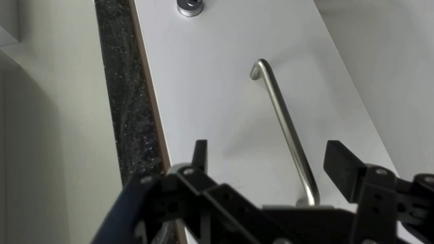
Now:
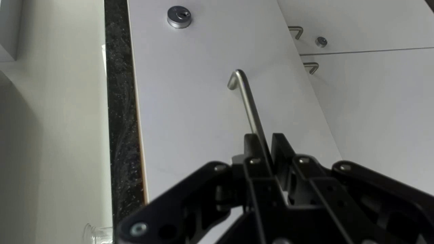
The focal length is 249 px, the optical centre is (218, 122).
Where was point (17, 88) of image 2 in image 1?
[26, 71]
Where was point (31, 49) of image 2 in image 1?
[33, 28]
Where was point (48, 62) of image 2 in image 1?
[53, 40]
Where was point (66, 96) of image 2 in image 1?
[77, 74]
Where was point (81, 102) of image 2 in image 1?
[93, 80]
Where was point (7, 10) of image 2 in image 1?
out of view
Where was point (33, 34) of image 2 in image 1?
[33, 11]
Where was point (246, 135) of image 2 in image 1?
moved
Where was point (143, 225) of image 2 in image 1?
on the gripper
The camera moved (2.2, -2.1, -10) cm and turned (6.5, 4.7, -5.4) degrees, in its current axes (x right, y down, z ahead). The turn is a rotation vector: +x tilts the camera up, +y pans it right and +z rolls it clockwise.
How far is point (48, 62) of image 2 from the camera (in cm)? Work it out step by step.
Match in image 1: (53, 40)
Lens distortion: small
Corrected for the turn = (53, 40) rotated by (-6.5, -4.7, 5.4) degrees = (36, 50)
Disparity in x = 36 − 48 = -12 px
Pixels from centre = 36 − 218 = -182 px
Depth = (focal length × move right − pixels from centre × move ahead) ÷ disparity = (249 × 2.2 − (-182) × (-10)) ÷ (-12) = (547.8 − 1820) ÷ (-12) = -1272.2 ÷ (-12) = 106.0 cm
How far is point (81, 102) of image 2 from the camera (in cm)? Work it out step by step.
Match in image 1: (93, 80)
Lens distortion: small
Corrected for the turn = (93, 80) rotated by (-6.5, -4.7, 5.4) degrees = (72, 95)
Disparity in x = 72 − 81 = -9 px, too small to triangulate
Depth ≈ 101.6 cm
